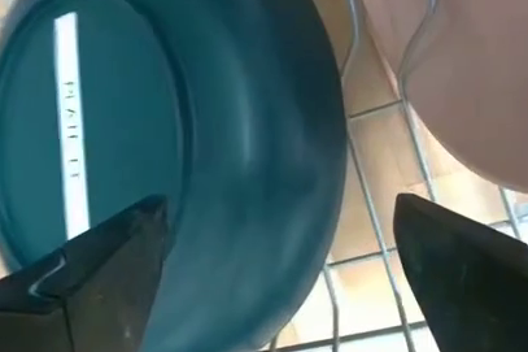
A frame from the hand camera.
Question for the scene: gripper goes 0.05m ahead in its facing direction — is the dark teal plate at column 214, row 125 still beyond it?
No
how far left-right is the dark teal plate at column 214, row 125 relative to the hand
0.023m to the left, roughly.
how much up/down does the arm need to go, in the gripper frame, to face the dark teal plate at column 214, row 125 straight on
Move 0.015m up.
